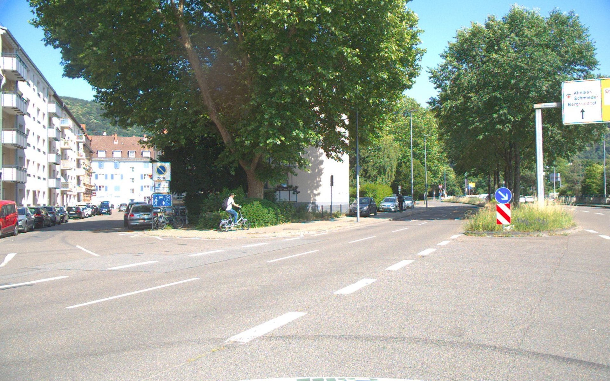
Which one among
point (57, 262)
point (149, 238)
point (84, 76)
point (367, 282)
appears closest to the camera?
point (367, 282)

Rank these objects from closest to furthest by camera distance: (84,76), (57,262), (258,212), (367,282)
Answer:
(367,282) < (57,262) < (258,212) < (84,76)

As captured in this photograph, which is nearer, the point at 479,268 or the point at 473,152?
the point at 479,268

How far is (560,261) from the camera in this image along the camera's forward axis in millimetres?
11510

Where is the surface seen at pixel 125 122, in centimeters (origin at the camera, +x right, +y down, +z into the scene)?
(-1222, -409, 3397)

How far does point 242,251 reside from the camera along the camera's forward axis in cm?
1570

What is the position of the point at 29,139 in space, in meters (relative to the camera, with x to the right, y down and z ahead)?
(-27.10, -4.43, 49.49)

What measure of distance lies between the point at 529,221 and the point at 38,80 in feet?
170

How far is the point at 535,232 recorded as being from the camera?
1862 cm

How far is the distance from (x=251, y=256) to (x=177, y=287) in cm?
515

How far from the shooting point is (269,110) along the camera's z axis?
23.9m

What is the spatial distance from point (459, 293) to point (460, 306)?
1.01 metres

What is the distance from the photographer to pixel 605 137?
1319 inches

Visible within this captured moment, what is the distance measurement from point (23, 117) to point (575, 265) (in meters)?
48.7

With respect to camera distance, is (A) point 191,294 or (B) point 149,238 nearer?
(A) point 191,294

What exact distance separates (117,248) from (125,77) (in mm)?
17323

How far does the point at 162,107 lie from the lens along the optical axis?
29755mm

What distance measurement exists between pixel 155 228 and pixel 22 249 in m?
10.6

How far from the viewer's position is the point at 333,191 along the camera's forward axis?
44.2 m

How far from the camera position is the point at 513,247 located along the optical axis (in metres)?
14.4

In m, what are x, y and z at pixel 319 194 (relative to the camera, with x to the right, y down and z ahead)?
(0.80, 0.54, 43.82)

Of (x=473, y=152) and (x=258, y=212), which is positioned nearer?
(x=258, y=212)

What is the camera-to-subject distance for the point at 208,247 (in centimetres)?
1766
